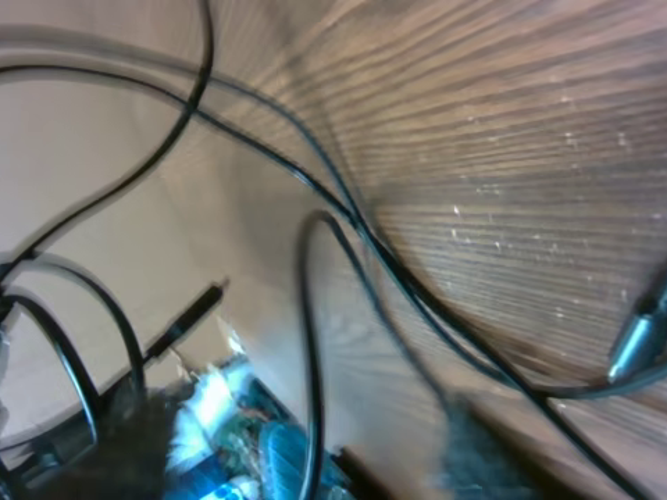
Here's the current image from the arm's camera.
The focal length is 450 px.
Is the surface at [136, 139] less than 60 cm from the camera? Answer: No.
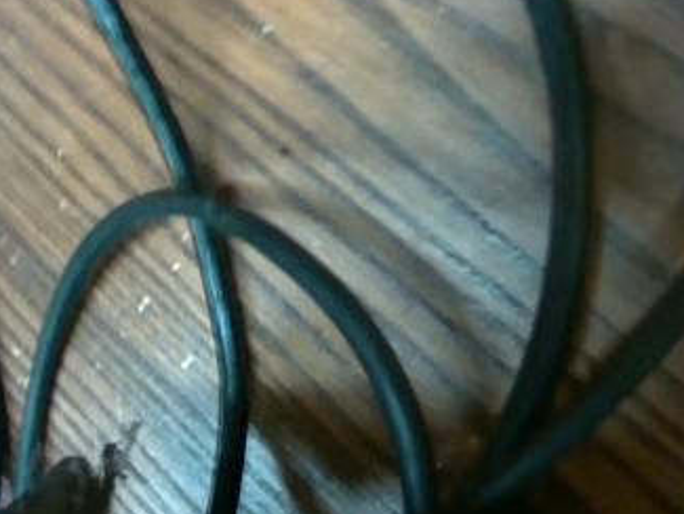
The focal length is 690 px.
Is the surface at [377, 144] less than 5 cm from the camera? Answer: No.
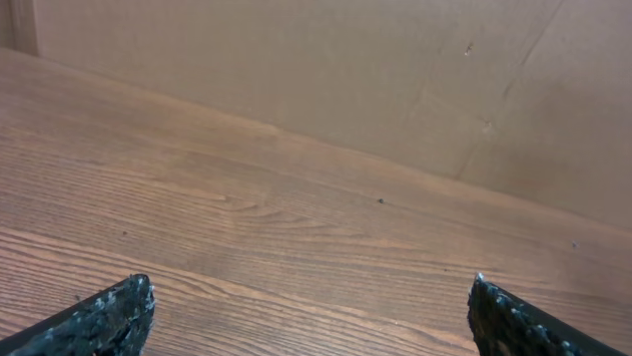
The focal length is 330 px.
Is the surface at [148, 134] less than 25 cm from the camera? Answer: No.
